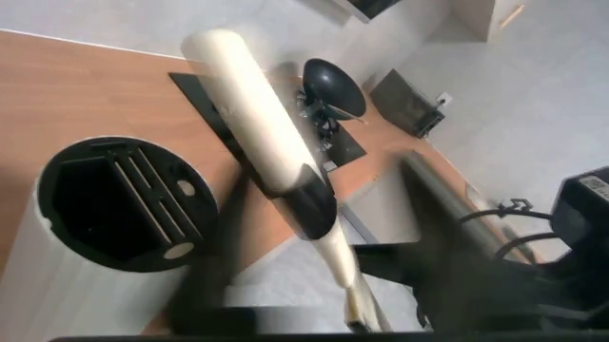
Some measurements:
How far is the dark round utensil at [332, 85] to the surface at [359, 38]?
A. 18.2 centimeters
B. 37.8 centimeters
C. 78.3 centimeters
B.
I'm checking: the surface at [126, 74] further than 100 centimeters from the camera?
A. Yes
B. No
B.
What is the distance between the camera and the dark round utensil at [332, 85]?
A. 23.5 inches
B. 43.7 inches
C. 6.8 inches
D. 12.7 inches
B.
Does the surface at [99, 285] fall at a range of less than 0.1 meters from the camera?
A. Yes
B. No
B.
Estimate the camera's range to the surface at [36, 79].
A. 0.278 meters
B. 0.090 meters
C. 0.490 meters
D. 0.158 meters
C.
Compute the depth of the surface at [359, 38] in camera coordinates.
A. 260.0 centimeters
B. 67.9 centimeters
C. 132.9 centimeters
C.
